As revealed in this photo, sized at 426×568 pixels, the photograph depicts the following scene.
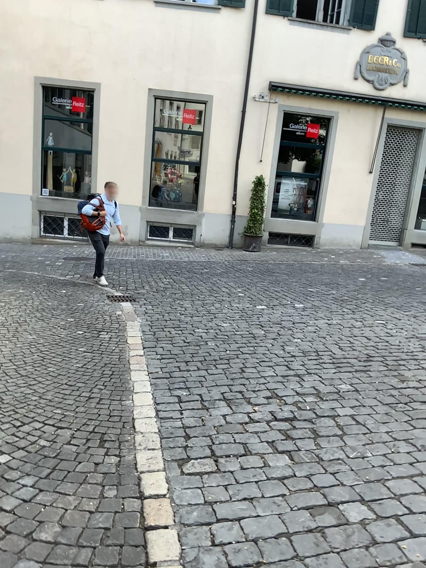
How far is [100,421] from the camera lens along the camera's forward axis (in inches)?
117

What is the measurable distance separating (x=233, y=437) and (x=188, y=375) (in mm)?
1077

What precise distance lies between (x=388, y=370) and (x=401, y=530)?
219cm

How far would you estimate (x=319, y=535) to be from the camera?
6.53ft

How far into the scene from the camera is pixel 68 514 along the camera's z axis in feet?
6.72

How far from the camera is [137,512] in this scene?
2096 millimetres

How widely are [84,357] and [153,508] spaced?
88.4 inches

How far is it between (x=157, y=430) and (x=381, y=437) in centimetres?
137

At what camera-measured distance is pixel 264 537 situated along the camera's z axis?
197 cm

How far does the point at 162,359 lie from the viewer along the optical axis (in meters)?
4.22

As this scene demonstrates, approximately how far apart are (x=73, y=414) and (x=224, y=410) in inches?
39.0

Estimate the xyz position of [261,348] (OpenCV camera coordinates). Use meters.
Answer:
(0.47, 0.64, 4.61)

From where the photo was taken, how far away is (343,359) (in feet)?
14.3

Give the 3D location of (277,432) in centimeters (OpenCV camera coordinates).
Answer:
(39, 93, 293)

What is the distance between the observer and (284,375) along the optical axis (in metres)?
3.93

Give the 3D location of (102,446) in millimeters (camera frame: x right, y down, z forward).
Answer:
(-630, 922, 2662)

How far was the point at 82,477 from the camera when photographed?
234 centimetres
